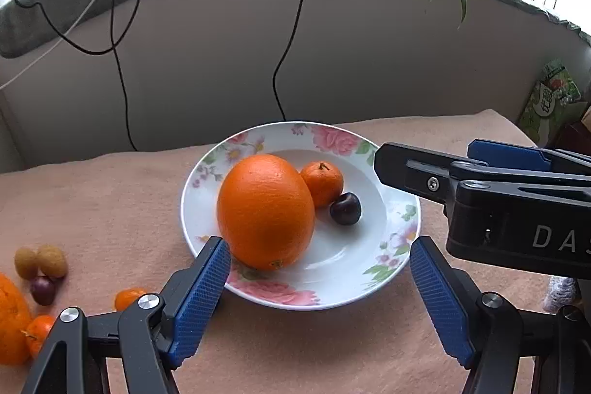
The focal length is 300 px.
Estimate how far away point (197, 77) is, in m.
0.38
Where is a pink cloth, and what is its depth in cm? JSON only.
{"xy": [302, 374], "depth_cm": 14.5}
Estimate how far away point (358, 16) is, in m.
0.41
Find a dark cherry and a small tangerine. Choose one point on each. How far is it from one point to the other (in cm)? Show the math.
Dark cherry: at (344, 209), depth ≈ 22.2 cm
Small tangerine: at (323, 182), depth ≈ 22.5 cm
Offset across the image ≈ 2.6 cm
Depth offset = 22.5 − 22.2 = 0.3 cm
Straight-line distance = √(offset across the image² + depth offset²) = √(2.6² + 0.3²) = 2.6 cm
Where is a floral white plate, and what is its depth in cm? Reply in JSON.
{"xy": [365, 174], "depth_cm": 25.7}
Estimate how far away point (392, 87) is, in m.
0.51
